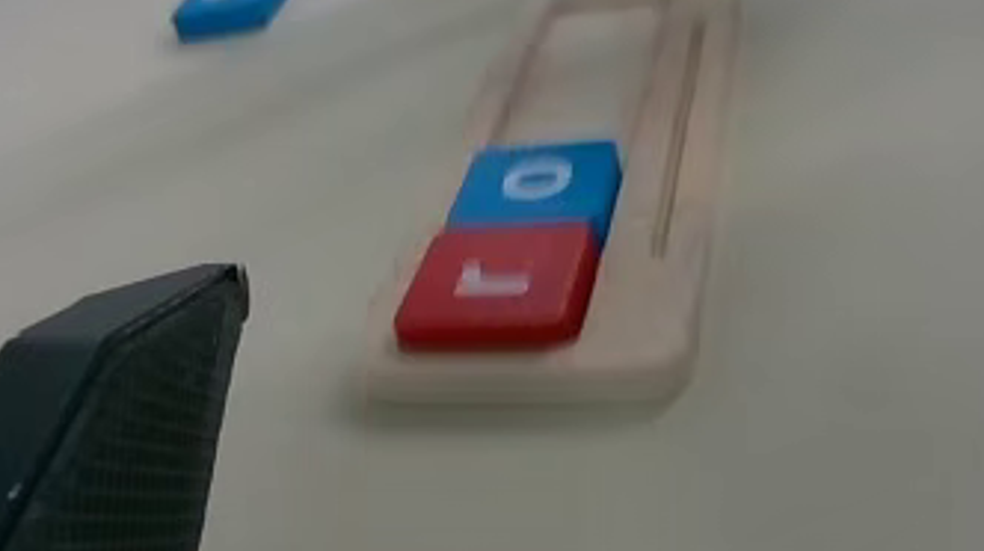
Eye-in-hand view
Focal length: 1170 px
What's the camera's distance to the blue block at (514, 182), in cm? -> I'd say 23.6 centimetres.
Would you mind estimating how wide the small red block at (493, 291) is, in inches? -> Around 1.3 inches, I'd say.
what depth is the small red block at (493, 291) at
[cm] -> Close to 20.6 centimetres.
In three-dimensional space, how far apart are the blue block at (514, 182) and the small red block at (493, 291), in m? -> Roughly 0.037 metres in a straight line.
